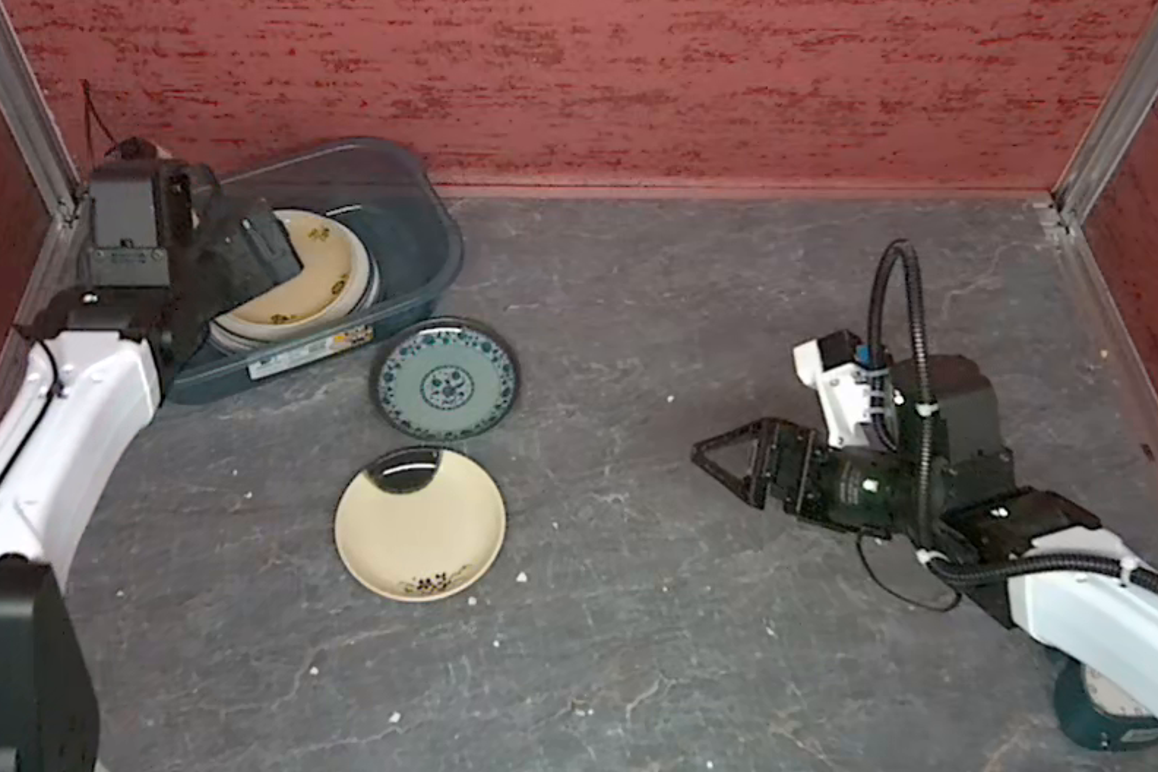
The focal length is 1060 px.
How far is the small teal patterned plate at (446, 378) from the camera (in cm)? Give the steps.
Opposite edges: (380, 345), (511, 410)
True size ≈ 15.1 cm
Size in pixels = √((511 − 380)² + (410 − 345)²) = 146 px
Distance = focal length × true size / size in pixels = 1060 × 15.1 / 146 = 109.6 cm
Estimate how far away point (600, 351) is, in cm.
111.4
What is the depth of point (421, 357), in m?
1.090
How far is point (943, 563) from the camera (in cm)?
65.0
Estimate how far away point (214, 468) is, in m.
1.003
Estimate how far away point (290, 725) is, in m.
0.853
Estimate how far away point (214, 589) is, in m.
0.929
